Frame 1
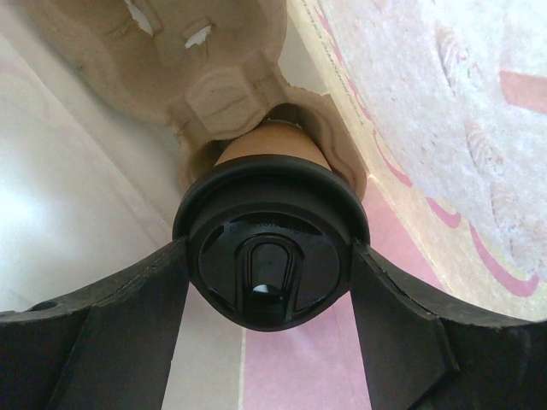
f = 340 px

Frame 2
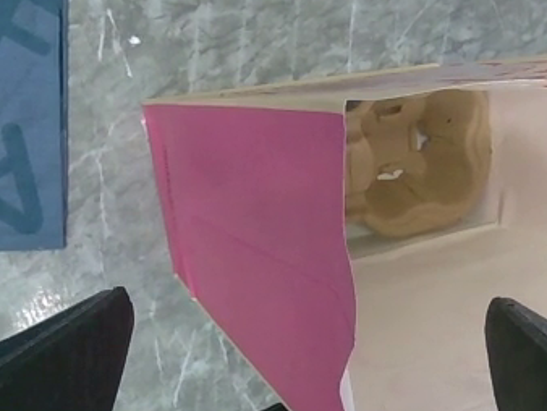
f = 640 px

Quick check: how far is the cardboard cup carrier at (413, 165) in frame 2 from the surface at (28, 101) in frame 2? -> I'd say 25.2 cm.
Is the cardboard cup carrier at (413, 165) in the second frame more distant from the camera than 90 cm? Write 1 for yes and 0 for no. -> 0
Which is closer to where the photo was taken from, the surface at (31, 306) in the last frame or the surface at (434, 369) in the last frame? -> It looks like the surface at (434, 369) in the last frame is nearer.
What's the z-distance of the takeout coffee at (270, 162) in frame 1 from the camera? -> Approximately 13.8 cm.
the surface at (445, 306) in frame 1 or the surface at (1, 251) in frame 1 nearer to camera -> The surface at (445, 306) in frame 1 is closer to the camera.
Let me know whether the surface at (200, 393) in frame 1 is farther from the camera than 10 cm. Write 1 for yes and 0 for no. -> 1
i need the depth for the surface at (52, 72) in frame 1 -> Looks like 17.5 cm.
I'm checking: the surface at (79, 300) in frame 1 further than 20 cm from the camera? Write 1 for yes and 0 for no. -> 0
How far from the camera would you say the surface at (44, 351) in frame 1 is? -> 5.9 cm or so.
